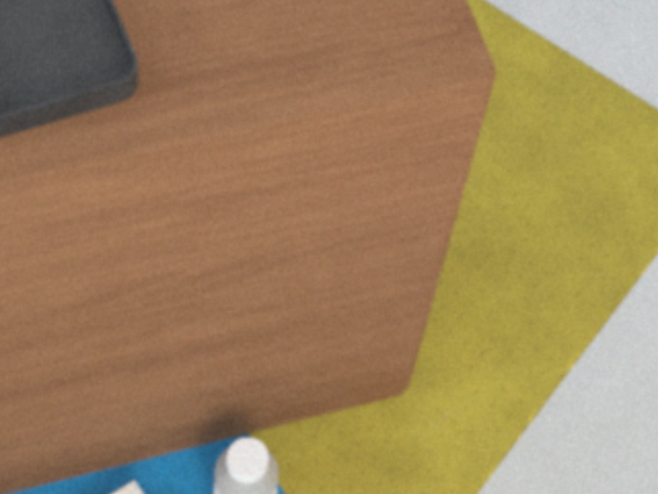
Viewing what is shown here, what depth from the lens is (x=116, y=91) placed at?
35.49 inches

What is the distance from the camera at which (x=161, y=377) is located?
117.1 centimetres

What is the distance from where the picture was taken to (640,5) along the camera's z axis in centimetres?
262.0

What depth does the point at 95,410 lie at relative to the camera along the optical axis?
1187 mm

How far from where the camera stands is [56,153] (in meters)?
0.893

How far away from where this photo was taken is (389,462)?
1.316 m

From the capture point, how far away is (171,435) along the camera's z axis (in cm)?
127.2

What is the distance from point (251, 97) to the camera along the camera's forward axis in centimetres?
92.0

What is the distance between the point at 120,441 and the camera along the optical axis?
1252mm
